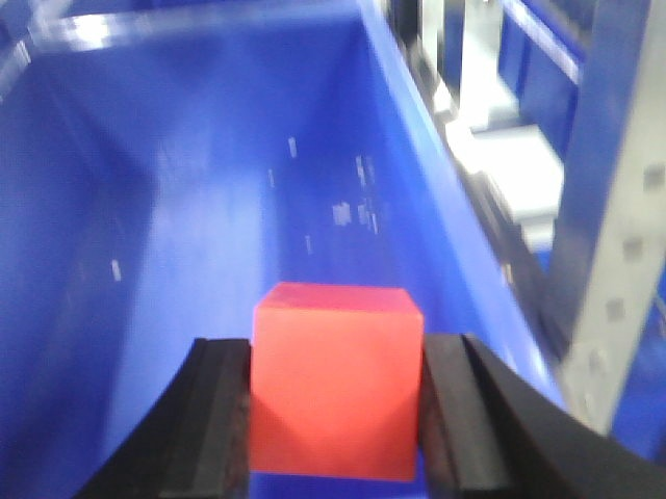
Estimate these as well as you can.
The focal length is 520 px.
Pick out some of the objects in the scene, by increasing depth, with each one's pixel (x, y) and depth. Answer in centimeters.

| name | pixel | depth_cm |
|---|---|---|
| gray metal beam | [610, 244] | 31.3 |
| blue plastic bin | [161, 172] | 59.3 |

